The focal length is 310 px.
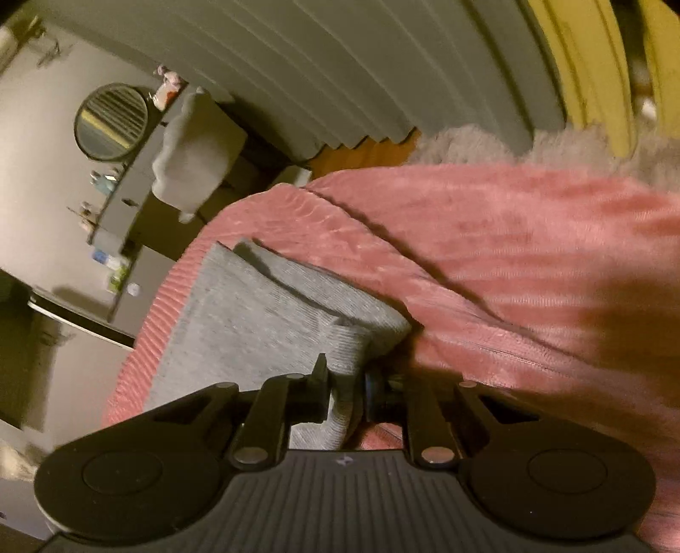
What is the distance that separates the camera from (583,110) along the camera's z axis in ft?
1.731

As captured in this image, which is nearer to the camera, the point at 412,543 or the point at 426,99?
the point at 412,543

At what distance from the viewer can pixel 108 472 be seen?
0.135ft

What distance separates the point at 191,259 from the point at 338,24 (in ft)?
2.240

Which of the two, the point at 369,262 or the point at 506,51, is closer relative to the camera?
the point at 369,262

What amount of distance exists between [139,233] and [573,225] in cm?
158.4

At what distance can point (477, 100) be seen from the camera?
26.28 inches

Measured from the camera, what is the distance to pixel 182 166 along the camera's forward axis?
1067 mm

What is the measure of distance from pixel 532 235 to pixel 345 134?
4.106 feet

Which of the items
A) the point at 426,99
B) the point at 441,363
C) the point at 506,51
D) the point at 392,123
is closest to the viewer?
the point at 441,363

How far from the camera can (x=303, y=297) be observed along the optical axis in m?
0.191

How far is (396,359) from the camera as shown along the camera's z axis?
135mm

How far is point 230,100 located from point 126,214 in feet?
2.345

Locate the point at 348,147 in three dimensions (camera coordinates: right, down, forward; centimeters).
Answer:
(3.0, -62.0, 129.4)

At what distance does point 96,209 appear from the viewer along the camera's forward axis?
131.0 centimetres

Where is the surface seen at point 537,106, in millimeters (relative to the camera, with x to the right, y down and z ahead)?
(484, -456, 581)

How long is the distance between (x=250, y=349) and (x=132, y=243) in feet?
4.817

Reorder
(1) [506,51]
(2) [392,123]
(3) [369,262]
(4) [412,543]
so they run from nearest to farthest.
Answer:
(4) [412,543], (3) [369,262], (1) [506,51], (2) [392,123]

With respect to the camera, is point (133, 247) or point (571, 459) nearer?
point (571, 459)

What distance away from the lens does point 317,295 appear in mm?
185

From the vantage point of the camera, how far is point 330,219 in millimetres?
226

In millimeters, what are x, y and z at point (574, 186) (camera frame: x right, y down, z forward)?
(98, -44, 102)

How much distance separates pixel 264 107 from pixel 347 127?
0.409 metres
